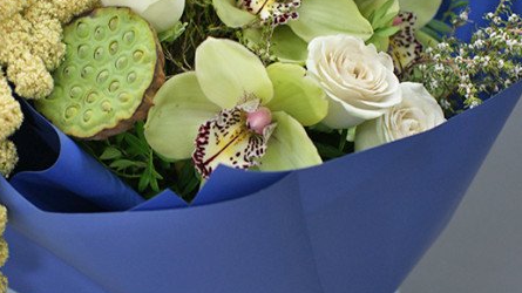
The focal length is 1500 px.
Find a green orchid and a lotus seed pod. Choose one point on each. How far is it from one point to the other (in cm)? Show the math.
Green orchid: pixel (236, 113), depth ≈ 90.4 cm
Lotus seed pod: pixel (104, 74), depth ≈ 91.2 cm
Gap in the image plane ≈ 8.3 cm
Depth gap = 91.2 − 90.4 = 0.8 cm
Total distance = √(gap in the image plane² + depth gap²) = √(8.3² + 0.8²) = 8.3 cm
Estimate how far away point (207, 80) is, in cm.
89.2
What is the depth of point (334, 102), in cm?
89.3
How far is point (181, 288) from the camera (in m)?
0.935
